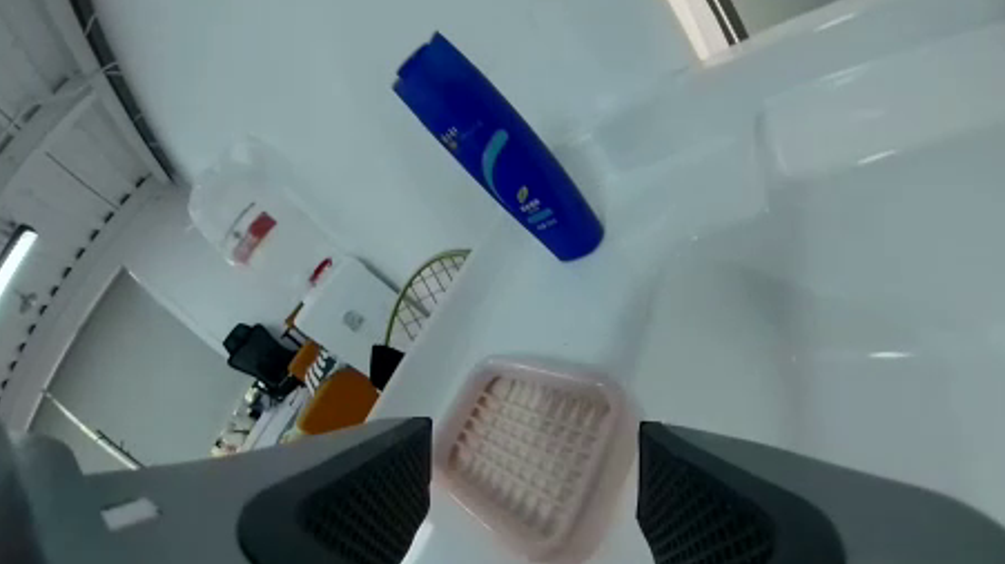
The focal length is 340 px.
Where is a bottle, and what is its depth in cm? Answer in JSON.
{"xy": [498, 179], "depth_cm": 21.8}
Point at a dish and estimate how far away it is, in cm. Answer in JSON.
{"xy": [531, 458], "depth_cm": 15.8}
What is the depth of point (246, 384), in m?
2.787
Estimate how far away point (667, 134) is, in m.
0.247
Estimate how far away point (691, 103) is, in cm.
22.6
